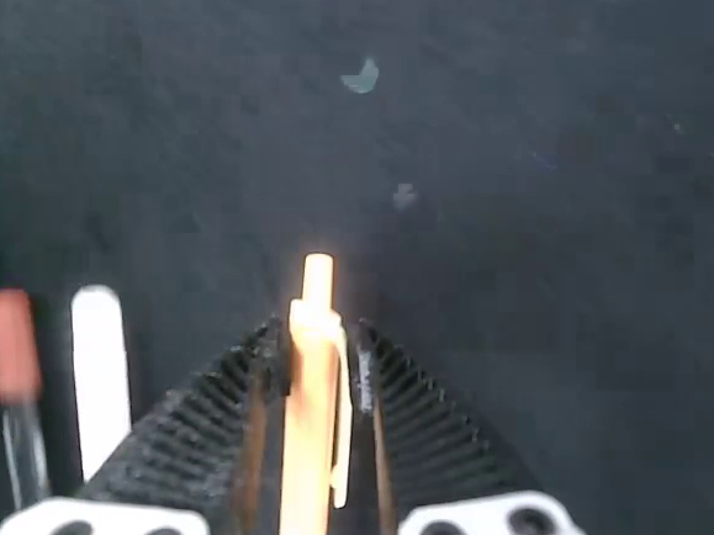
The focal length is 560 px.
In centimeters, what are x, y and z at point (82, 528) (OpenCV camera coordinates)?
(-3.7, 3.5, 7.5)

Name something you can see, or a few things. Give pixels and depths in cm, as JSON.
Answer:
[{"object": "yellow-orange pen", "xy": [316, 348], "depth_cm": 12.7}]

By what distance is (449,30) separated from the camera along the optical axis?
0.433ft

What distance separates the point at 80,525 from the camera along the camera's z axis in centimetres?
7.5

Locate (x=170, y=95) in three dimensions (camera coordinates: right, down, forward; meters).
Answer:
(-0.044, -0.041, 0.133)

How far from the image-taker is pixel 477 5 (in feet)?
0.430

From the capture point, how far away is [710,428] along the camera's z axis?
155mm

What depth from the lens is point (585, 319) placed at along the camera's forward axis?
14.8cm

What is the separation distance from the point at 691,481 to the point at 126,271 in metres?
0.164

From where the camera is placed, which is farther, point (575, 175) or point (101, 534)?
point (575, 175)

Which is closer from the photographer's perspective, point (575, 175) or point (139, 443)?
point (139, 443)

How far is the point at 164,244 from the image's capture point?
5.53 inches

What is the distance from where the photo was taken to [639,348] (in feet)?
0.492

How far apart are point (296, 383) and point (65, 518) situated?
6.0 centimetres

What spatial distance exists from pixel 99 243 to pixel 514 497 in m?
0.112

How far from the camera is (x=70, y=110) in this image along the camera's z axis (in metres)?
0.133

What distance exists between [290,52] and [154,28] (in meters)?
0.032

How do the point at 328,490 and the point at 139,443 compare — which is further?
the point at 328,490
